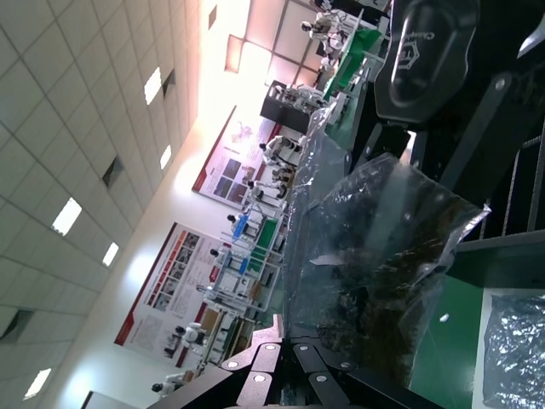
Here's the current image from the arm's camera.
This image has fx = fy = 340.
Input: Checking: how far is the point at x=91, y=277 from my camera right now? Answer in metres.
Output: approx. 6.86 m
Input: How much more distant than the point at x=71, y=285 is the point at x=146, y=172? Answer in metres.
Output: approx. 1.36 m
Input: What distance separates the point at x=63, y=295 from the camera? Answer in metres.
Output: approx. 6.02 m
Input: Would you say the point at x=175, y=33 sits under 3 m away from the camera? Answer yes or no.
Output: no
